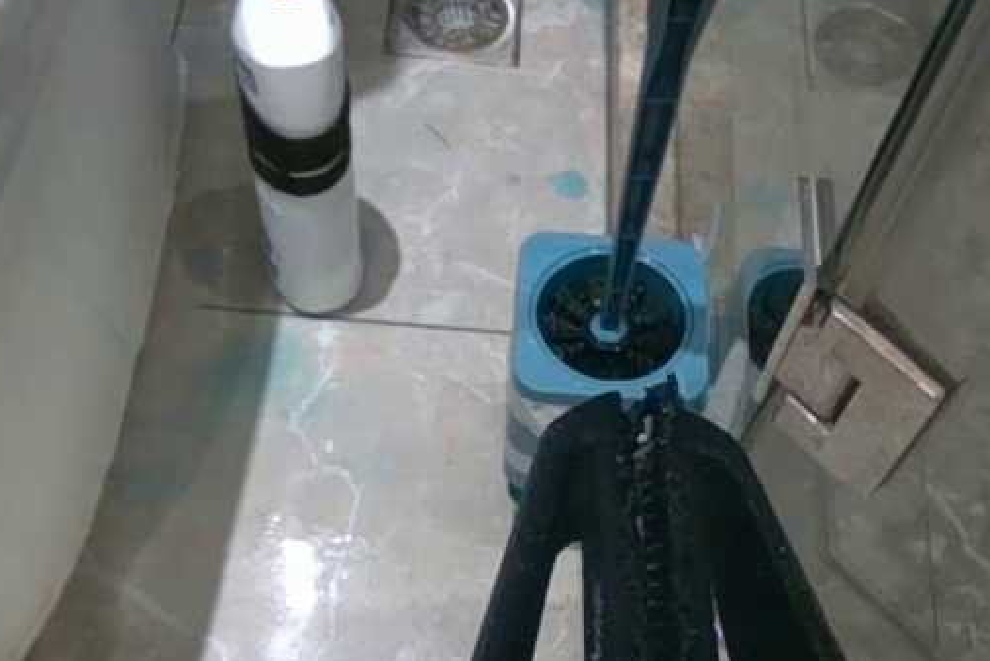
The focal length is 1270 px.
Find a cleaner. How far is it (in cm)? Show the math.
Pixel: (295, 118)
Edge pixels: (243, 118), (348, 108)
Span in the image = √((348 − 243)² + (118 − 108)²) = 105 px
Actual span ≈ 5.8 cm
Distance = focal length × actual span / span in the image = 1270 × 5.8 / 105 = 70.2 cm
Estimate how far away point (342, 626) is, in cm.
75.9
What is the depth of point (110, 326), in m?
0.78
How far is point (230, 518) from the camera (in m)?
0.78
